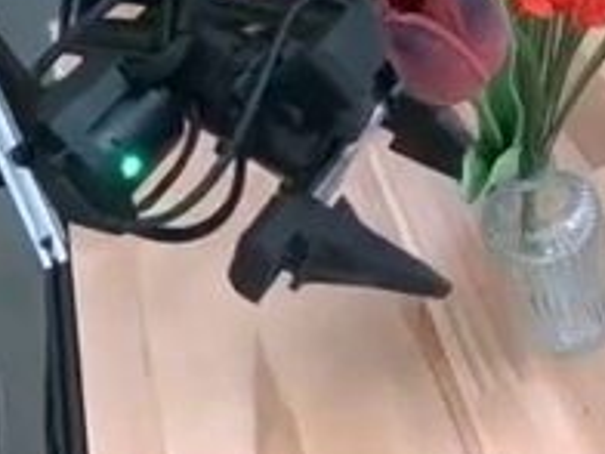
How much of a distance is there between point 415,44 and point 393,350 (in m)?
0.311

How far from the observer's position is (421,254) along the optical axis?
61.4cm

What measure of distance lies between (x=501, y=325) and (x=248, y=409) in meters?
0.155

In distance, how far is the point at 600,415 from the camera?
0.516 m

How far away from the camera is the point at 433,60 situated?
0.976ft

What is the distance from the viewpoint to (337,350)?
59.5 centimetres

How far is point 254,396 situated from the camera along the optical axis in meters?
0.595

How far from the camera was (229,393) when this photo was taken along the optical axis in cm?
60.3

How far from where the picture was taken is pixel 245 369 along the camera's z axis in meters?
0.610

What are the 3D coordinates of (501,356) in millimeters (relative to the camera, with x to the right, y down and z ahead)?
(109, 71, 555)

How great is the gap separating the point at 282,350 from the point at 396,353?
0.238ft

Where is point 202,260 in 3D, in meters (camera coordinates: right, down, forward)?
(-0.068, 0.023, 0.674)

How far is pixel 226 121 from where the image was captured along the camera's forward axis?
508 mm

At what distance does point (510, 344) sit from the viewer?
21.96 inches

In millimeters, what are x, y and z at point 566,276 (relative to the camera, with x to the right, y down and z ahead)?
(128, 24, 491)

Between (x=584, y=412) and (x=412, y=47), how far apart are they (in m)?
0.289
